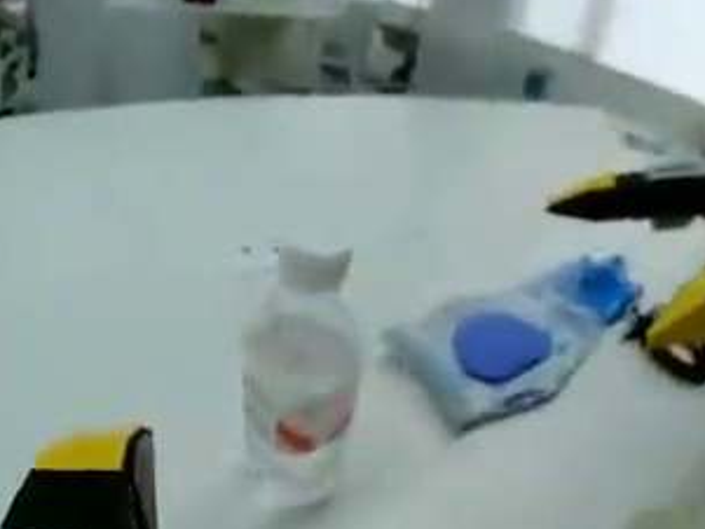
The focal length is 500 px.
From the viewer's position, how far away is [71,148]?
67.6cm

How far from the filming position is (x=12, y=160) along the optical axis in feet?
2.01

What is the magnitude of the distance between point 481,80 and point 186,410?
6.122ft

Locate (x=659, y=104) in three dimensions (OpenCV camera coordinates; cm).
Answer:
(154.3, -80.1, 208.4)

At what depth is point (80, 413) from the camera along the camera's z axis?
309 mm

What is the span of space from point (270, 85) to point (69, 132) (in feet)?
8.79

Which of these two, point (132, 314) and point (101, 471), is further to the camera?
point (132, 314)

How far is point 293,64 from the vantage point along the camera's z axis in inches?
117.19

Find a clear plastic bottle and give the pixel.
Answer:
(298, 375)

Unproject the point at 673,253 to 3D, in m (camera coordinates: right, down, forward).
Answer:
(0.528, -0.009, 0.703)

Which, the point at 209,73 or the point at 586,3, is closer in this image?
the point at 586,3

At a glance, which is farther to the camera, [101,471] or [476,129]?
[476,129]

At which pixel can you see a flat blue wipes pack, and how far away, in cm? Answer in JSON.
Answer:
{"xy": [502, 345], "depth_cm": 43.5}

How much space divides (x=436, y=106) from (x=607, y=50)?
1637mm

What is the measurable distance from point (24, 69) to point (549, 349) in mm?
2556

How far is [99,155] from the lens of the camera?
26.47 inches

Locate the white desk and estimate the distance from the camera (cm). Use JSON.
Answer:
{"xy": [92, 228], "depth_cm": 50.8}

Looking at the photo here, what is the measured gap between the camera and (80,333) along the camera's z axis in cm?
37.5

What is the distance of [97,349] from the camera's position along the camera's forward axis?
1.194 ft

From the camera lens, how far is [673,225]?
0.28 metres
